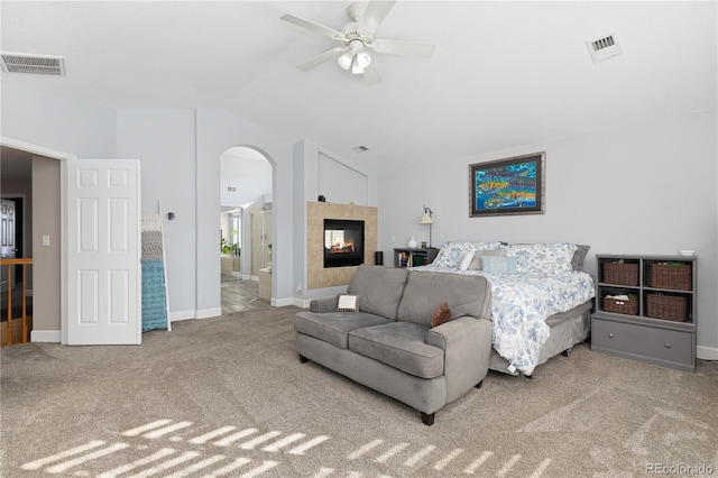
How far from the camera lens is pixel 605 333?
376 cm

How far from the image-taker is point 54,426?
2.29 metres

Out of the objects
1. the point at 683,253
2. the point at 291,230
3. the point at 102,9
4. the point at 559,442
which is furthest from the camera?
the point at 291,230

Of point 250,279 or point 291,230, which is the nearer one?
point 291,230

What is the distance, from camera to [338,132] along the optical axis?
223 inches

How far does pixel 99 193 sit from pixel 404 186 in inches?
180

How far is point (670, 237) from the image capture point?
3.82 meters

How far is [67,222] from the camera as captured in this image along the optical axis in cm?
402

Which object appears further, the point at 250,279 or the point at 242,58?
the point at 250,279

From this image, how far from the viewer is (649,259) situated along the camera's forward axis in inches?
146

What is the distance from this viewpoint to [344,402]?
2.65 meters

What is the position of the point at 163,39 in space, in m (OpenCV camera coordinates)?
(-1.81, -1.84, 3.35)

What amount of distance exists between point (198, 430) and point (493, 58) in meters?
3.86

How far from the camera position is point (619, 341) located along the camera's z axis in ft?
12.0

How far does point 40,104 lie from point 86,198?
103cm

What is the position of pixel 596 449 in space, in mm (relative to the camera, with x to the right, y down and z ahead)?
(1352, 1198, 2062)

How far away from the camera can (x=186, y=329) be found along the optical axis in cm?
471

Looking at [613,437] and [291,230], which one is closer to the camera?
[613,437]

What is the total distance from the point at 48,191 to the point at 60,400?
8.90ft

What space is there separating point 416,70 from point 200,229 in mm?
3704

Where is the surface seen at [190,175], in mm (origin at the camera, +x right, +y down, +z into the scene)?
(-2459, -923, 5273)

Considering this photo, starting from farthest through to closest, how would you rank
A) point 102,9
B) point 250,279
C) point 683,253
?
point 250,279 > point 683,253 > point 102,9

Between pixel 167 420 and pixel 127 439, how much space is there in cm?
25
